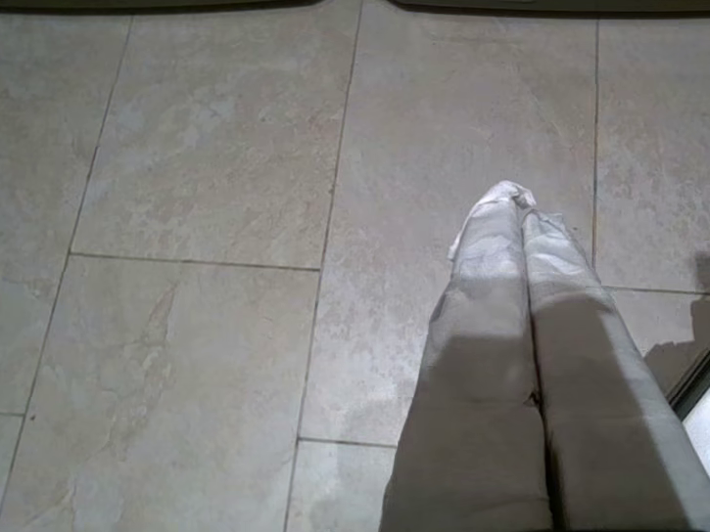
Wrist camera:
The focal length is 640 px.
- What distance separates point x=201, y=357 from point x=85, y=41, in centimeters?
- I get 49.2 centimeters.
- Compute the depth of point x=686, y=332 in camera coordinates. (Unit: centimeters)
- Depth: 68.0 centimeters.
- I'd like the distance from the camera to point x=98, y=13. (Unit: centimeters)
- Maybe 96.2 centimeters.
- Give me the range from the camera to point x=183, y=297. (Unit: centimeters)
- The camera is 81.8 centimeters from point x=183, y=297.
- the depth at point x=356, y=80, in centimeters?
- That's 85.2 centimeters.
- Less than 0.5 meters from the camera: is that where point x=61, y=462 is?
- No
